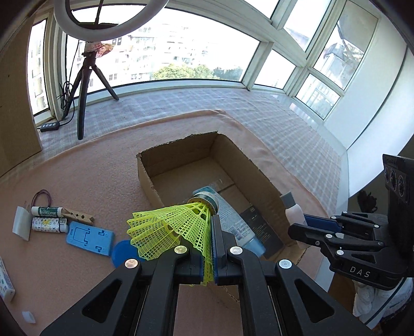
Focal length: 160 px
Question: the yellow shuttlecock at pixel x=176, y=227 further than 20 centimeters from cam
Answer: No.

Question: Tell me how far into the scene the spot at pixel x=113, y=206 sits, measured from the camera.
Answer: About 21.6 centimeters from the camera.

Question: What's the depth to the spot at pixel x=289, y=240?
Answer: The camera is 25.0 centimeters from the spot at pixel x=289, y=240.

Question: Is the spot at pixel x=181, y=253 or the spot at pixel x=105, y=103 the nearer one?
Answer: Going with the spot at pixel x=181, y=253.

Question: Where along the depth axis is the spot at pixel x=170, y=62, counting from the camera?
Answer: I'd say 46.8 centimeters.

